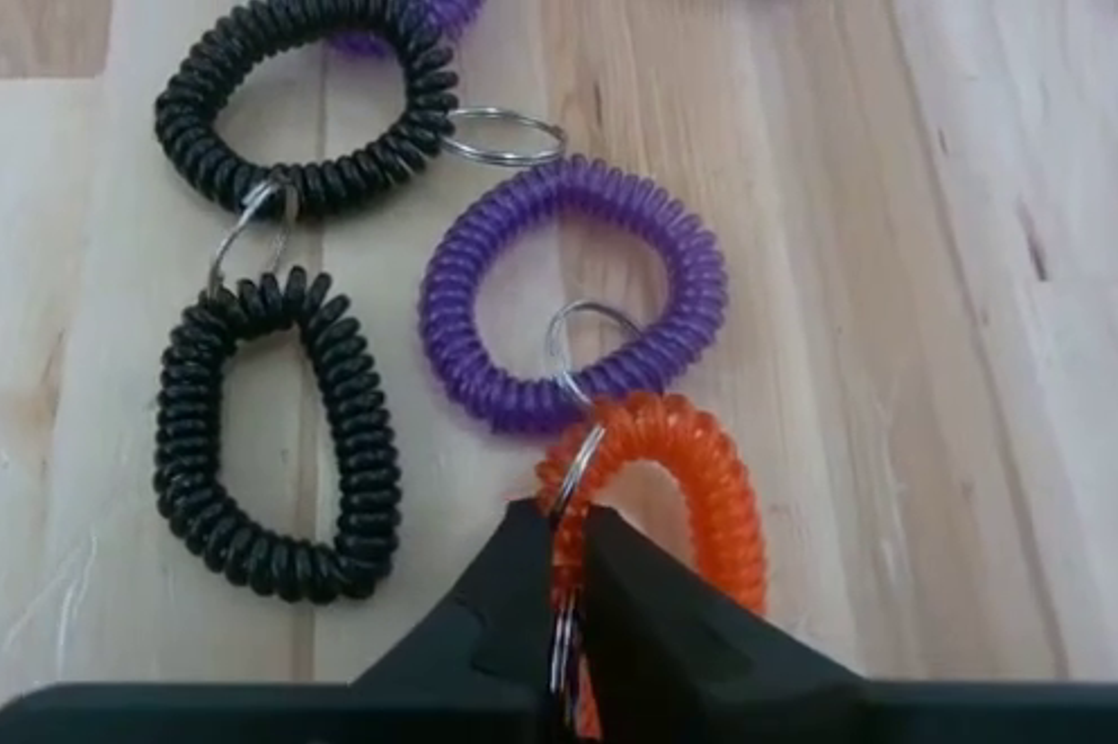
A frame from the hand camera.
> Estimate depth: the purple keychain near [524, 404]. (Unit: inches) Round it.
Looks like 5 in.
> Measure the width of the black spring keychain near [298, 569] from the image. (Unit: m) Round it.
Roughly 0.04 m.
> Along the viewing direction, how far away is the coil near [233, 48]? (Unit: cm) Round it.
It's 14 cm away.
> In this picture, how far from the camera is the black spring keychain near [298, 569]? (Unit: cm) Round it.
Its depth is about 11 cm.
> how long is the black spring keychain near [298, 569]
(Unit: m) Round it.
Somewhere around 0.07 m.
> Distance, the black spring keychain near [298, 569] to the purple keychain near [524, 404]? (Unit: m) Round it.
About 0.04 m apart.
